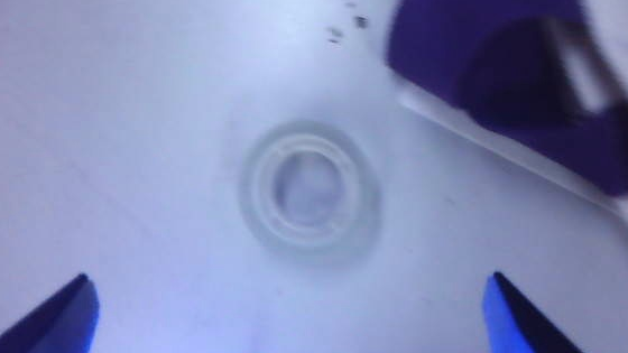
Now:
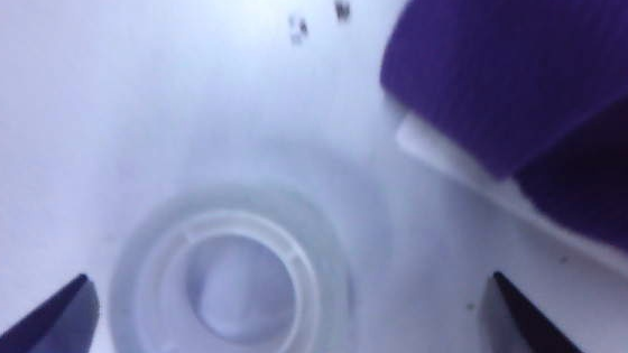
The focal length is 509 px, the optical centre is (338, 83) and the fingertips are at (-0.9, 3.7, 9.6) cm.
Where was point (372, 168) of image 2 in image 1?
[382, 115]
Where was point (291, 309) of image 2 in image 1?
[340, 193]
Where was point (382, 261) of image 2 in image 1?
[392, 168]
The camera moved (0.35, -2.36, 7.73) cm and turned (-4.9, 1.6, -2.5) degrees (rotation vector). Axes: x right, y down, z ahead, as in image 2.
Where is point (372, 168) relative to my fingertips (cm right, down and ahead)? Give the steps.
Same point in image 1: (382, 115)
Lens distortion: small
Without the rotation = (382, 115) rotated by (4.9, -1.6, 2.5) degrees = (367, 73)
Shift in y = 73 - 168 = -95 px
Pixels from centre = 73 - 83 = -10 px
Depth = (focal length * move down - pixels from centre * move ahead) / shift = (509 * (-2.36) - (-10) * 7.73) / (-95) = (-1201.24 - (-77.3)) / (-95) = -1123.94 / (-95) = 11.8 cm
Right of the camera = (x - centre x) * depth / focal length = (372 - 338) * 11.8 / 509 = 0.8 cm
Down from the camera = (y - centre y) * depth / focal length = (168 - 83) * 11.8 / 509 = 2.0 cm
From the fingertips = (right, down, depth) - fingertips = (0.8, 2.0, 11.8) - (-0.9, 3.7, 9.6) = (1.7, -1.7, 2.2) cm
Between the fingers? no
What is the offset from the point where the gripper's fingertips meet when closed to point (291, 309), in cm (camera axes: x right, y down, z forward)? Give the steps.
Same point in image 1: (340, 193)
Lens distortion: small
Without the rotation = (340, 193) rotated by (4.9, -1.6, 2.5) degrees = (322, 148)
Shift in y = 148 - 309 = -161 px
Pixels from centre = 148 - 83 = 65 px
Depth = (focal length * move down - pixels from centre * move ahead) / shift = (509 * (-2.36) - 65 * 7.73) / (-161) = (-1201.24 - 502.45) / (-161) = -1703.69 / (-161) = 10.6 cm
Right of the camera = (x - centre x) * depth / focal length = (291 - 338) * 10.6 / 509 = -1.0 cm
Down from the camera = (y - centre y) * depth / focal length = (309 - 83) * 10.6 / 509 = 4.7 cm
From the fingertips = (right, down, depth) - fingertips = (-1.0, 4.7, 10.6) - (-0.9, 3.7, 9.6) = (-0.1, 1.0, 1.0) cm
Between the fingers? maybe
